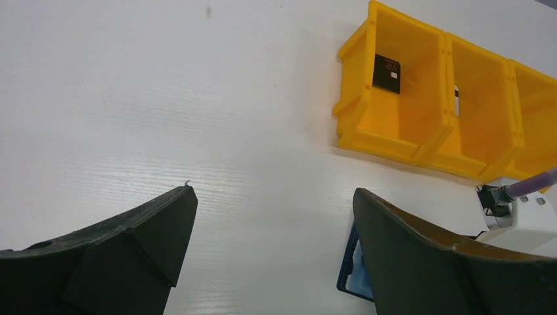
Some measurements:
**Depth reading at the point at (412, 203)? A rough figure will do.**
~39 centimetres

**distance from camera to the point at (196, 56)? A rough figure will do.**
~34 centimetres

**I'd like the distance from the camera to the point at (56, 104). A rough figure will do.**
~28 centimetres

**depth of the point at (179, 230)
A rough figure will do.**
~13 centimetres

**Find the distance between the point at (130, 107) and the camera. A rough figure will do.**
~30 centimetres

